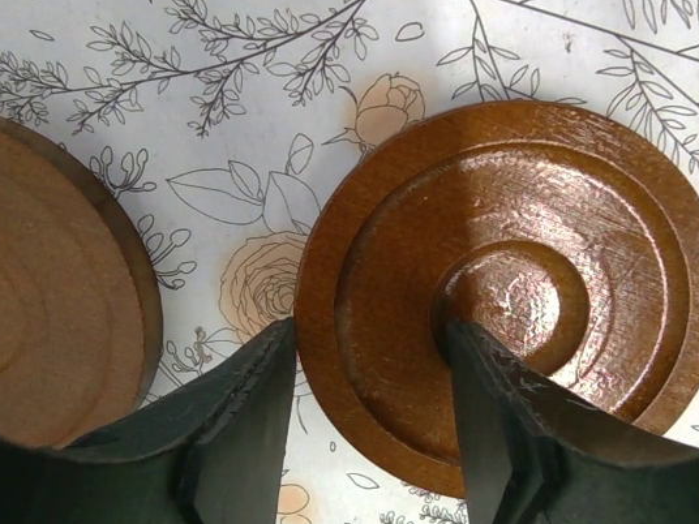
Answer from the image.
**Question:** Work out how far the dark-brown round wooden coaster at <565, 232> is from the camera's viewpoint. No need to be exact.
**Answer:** Roughly 133mm from the viewpoint.

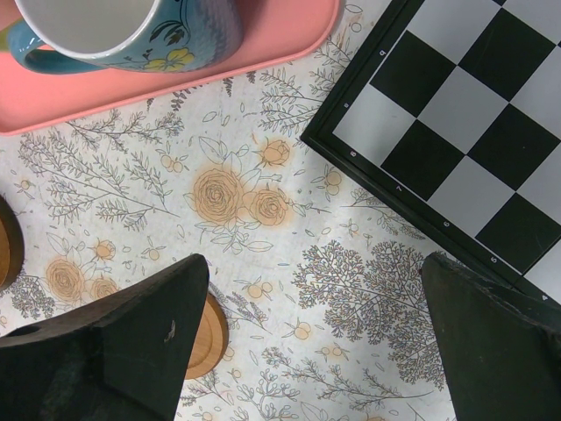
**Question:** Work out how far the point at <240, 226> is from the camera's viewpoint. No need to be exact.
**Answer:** Roughly 288mm from the viewpoint.

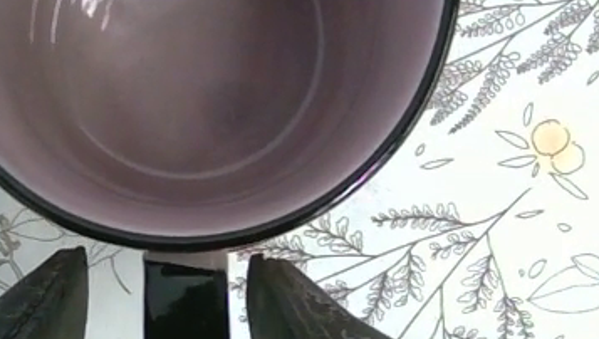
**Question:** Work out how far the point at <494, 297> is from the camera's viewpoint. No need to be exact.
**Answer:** Roughly 220mm from the viewpoint.

